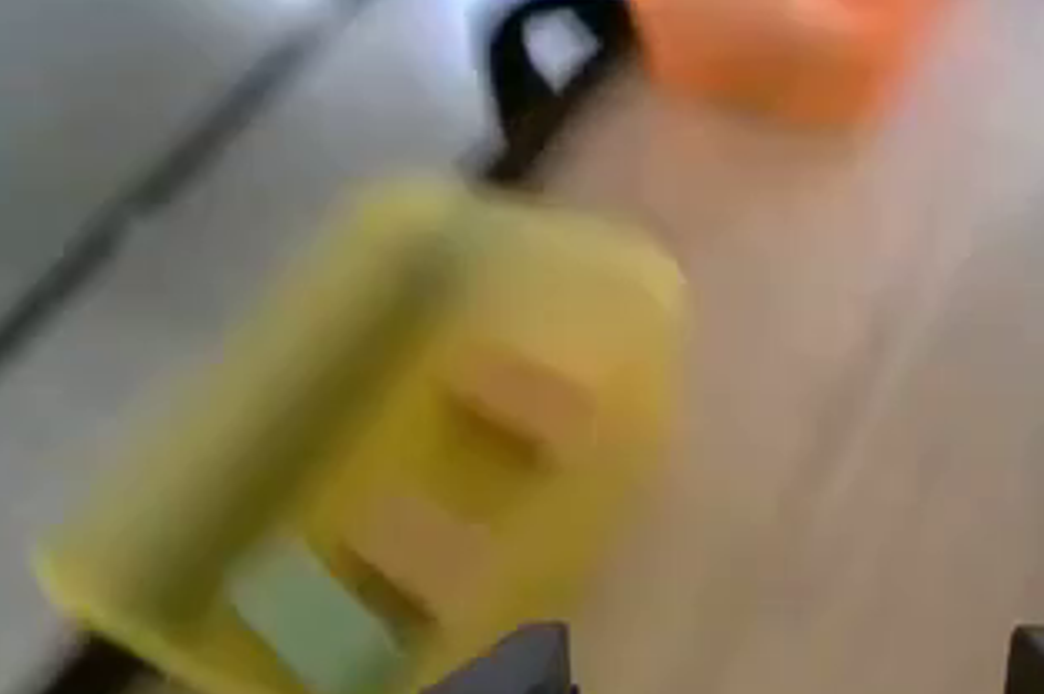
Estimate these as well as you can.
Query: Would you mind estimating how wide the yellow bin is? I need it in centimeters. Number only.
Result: 18.7
